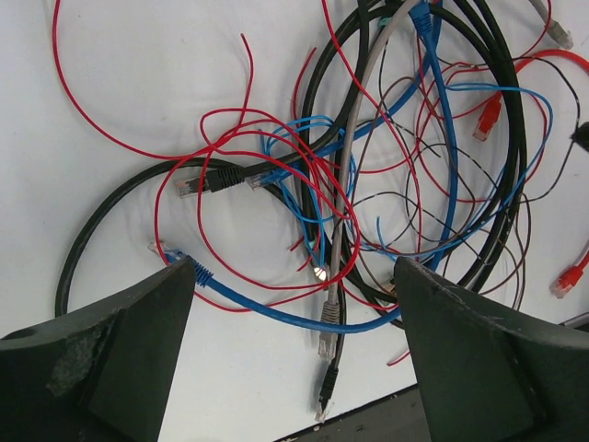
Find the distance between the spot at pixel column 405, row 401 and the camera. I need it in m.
0.324 m.

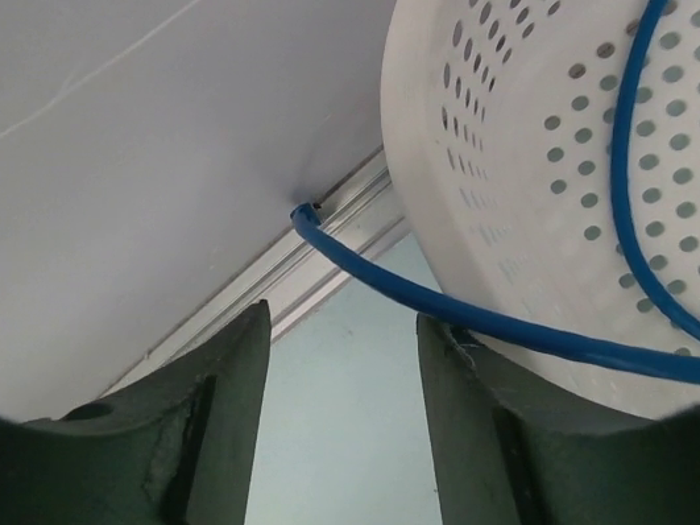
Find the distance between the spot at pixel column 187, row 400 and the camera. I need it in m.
0.080 m.

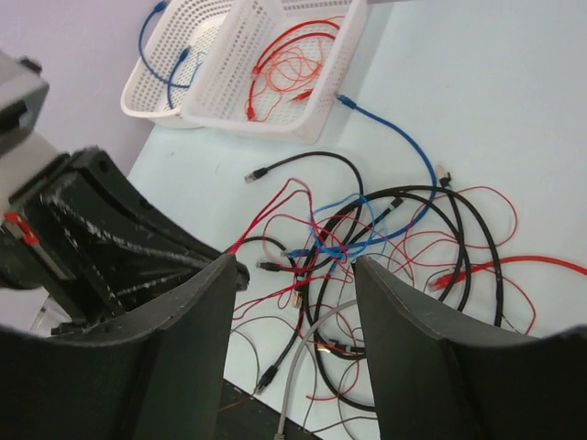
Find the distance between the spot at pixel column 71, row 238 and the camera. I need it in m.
0.193 m.

